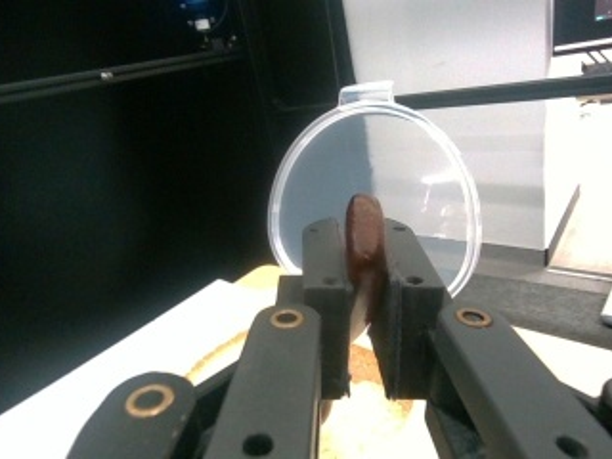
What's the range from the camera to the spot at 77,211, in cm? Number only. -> 112.5
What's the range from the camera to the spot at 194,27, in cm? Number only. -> 132.4
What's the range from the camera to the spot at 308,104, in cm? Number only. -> 145.4
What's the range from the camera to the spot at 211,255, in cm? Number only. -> 147.0
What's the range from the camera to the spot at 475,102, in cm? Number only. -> 104.7
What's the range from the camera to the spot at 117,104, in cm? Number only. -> 116.2
